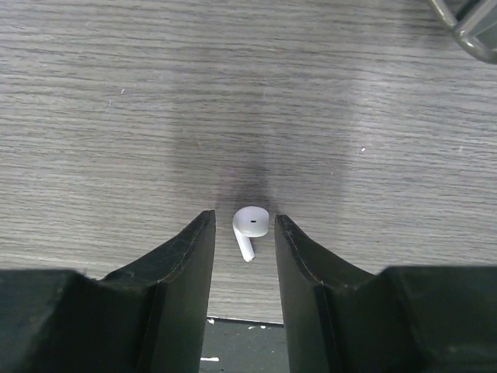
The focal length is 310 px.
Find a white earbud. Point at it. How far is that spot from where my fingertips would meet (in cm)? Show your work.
Where the fingertips would meet: pixel (244, 222), depth ≈ 14.9 cm
White earbud: pixel (250, 225), depth ≈ 14.4 cm
Ahead = object depth − fingertip depth = 14.4 − 14.9 = -0.5 cm
Right of the fingertips ≈ 0.3 cm
Down from the fingertips ≈ 0.1 cm
Straight-line distance = √(ahead² + right² + down²) = √((-0.5)² + 0.3² + 0.1²) = 0.6 cm
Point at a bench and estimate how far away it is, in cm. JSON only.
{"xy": [116, 116], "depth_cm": 14.4}
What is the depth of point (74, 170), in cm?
15.3
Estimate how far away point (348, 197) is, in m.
0.151
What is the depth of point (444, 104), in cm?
13.5
